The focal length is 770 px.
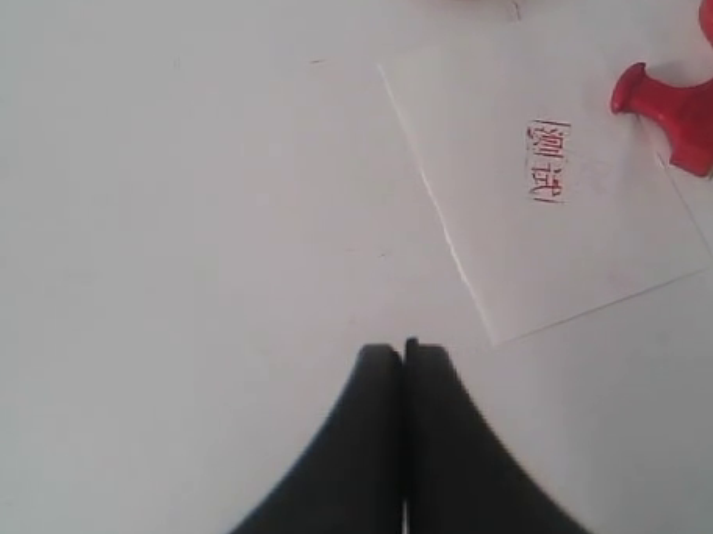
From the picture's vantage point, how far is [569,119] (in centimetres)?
34.0

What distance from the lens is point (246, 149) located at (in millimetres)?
335

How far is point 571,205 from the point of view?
32.8cm

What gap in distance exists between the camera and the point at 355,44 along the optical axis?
0.352 metres

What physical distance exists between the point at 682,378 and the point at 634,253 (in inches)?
2.09

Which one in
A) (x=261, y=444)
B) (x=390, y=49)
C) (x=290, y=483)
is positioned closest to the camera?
(x=290, y=483)

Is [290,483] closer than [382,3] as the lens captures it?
Yes

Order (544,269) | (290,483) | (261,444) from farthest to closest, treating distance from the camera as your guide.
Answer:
(544,269) > (261,444) > (290,483)

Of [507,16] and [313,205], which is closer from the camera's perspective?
[313,205]

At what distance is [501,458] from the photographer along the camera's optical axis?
0.282 ft

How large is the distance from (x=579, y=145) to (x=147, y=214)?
7.45 inches

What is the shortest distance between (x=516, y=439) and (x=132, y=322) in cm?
15.6

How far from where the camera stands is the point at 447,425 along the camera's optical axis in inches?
3.61

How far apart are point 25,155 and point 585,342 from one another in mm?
246

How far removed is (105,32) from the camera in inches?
13.90

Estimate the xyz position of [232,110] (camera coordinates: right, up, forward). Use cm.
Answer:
(-5.5, 7.0, 34.1)

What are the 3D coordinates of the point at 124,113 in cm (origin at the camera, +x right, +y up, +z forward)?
(-10.2, 6.8, 34.0)

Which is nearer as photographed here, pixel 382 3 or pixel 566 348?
pixel 566 348

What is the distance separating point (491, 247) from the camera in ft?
1.055

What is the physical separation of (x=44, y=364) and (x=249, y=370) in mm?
77

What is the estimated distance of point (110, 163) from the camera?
1.092 ft

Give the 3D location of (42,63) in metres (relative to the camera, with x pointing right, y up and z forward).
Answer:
(-0.140, 0.092, 0.348)

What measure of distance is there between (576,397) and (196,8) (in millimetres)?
242
